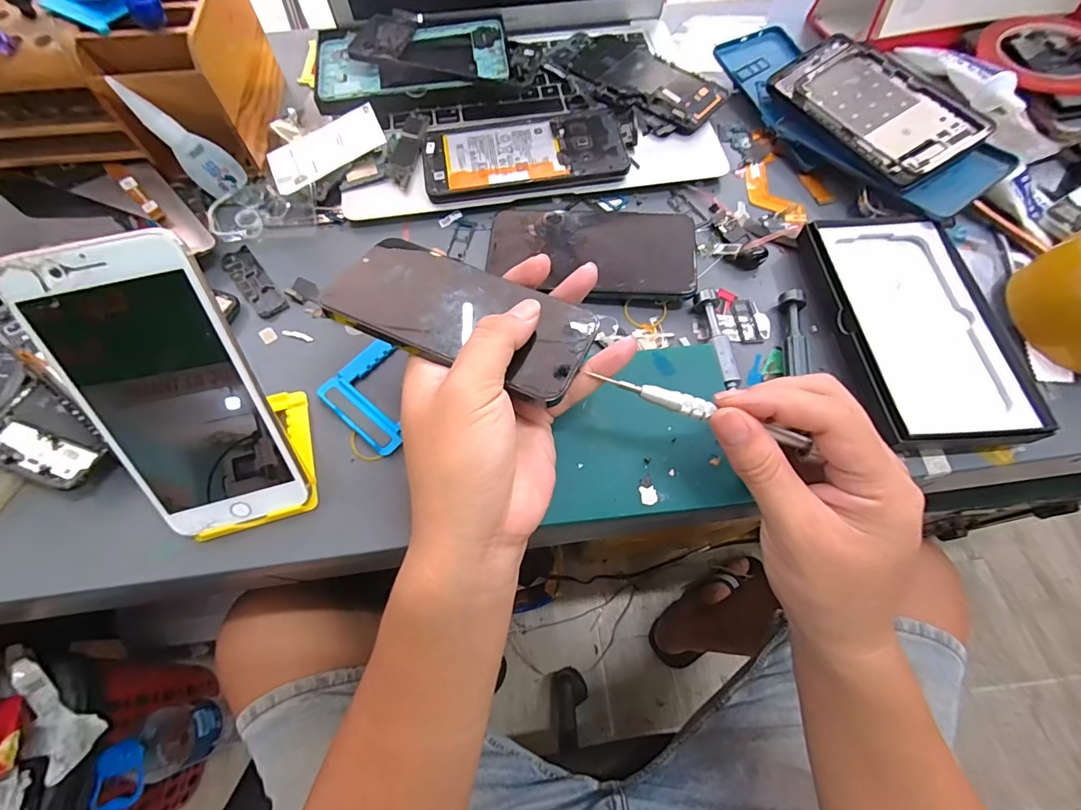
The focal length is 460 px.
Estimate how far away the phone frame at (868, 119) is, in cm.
37.7
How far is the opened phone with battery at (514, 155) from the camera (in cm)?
38.6
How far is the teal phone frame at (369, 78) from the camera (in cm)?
41.2
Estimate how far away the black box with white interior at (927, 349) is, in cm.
31.9
